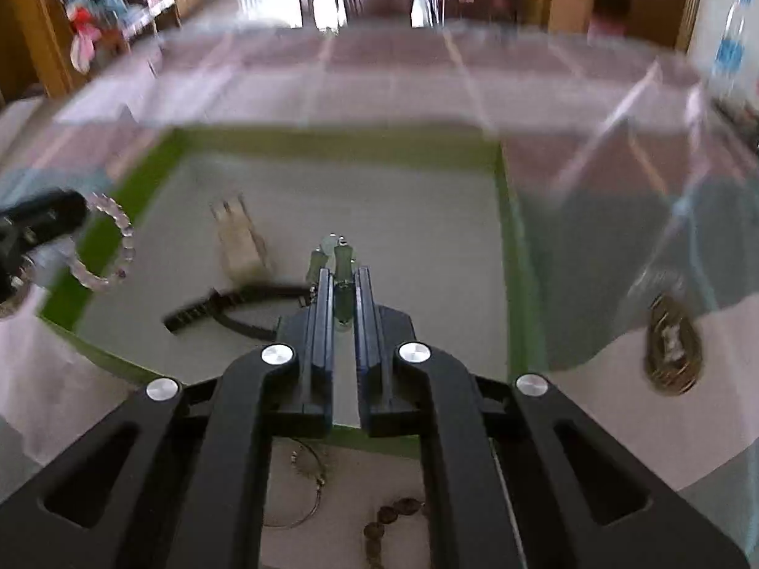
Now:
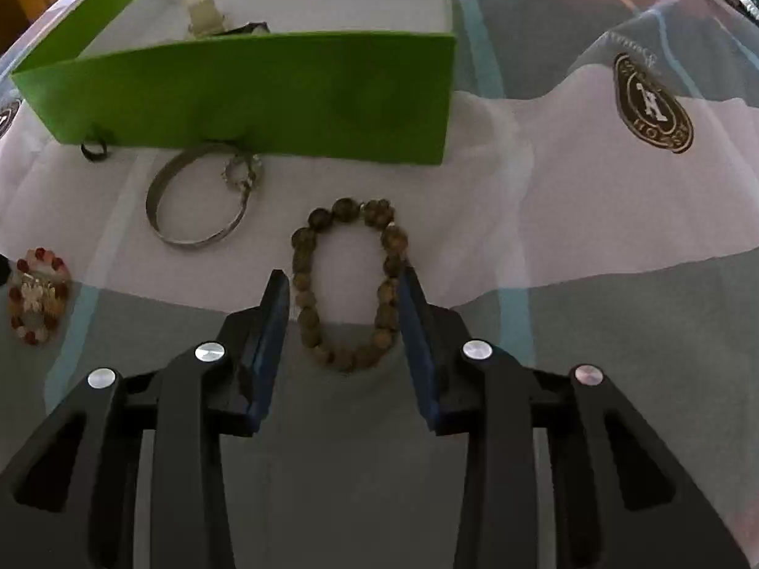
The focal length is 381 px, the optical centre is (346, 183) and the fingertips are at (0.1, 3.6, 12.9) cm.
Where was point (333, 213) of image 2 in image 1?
[398, 511]
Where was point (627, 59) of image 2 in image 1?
[660, 300]
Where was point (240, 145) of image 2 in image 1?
[307, 439]
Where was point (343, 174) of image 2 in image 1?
[404, 471]
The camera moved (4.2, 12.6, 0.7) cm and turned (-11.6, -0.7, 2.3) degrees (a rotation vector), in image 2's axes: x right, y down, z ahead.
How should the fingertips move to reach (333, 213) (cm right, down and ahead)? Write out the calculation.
Match in image 1: (398, 511)
Lens distortion: too large to triangulate
Depth by eye ≈ 17.0 cm
Right of the camera = (x - centre x) * depth / focal length = (333 - 346) * 17.0 / 381 = -0.6 cm
Down from the camera = (y - centre y) * depth / focal length = (213 - 183) * 17.0 / 381 = 1.3 cm
From the fingertips = (right, down, depth) - fingertips = (-0.6, 1.3, 17.0) - (0.1, 3.6, 12.9) = (-0.7, -2.3, 4.1) cm
Would closing now pinch that exact spot? no
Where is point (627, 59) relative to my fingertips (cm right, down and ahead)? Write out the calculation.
Match in image 1: (660, 300)
Lens distortion: too large to triangulate
Depth by eye ≈ 20.6 cm
Right of the camera ≈ 20.2 cm
Down from the camera ≈ -8.9 cm
From the fingertips = (right, down, depth) - fingertips = (20.2, -8.9, 20.6) - (0.1, 3.6, 12.9) = (20.1, -12.5, 7.7) cm
Would closing now pinch that exact spot? no
